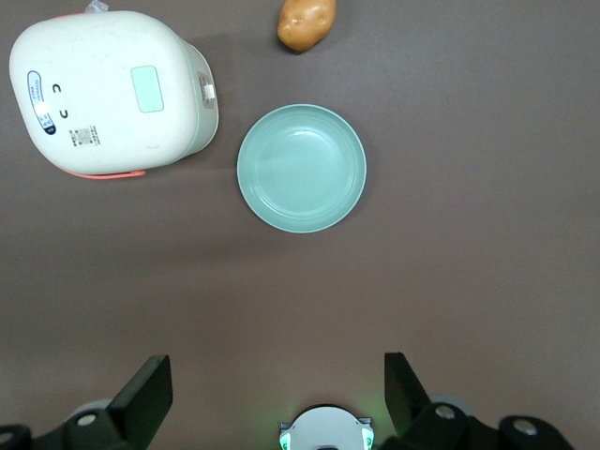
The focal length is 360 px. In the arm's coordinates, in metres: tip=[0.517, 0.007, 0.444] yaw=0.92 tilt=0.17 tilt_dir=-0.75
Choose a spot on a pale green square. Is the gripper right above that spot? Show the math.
Pale green square: pixel (149, 89)
Where the gripper would land: (303, 178)
Gap right in the image ≈ -0.152 m
Gap up in the image ≈ 0.125 m
Image right, in the arm's axes = (cos(yaw), sin(yaw)) = (cos(0.92), sin(0.92)) = (0.606, 0.796)
Image up, in the arm's axes = (-sin(yaw), cos(yaw)) = (-0.796, 0.606)
Move = gap right × image right + gap up × image up = -0.152 × (0.606, 0.796) + 0.125 × (-0.796, 0.606) = (-0.192, -0.045) m
Target = tip + move = (0.517, 0.007) + (-0.192, -0.045) = (0.325, -0.038) m
Distance to move = √((-0.192)² + (-0.045)²) = 0.197 m
Lined up (within 0.02 m)? 0.197 ≥ 0.02, so no
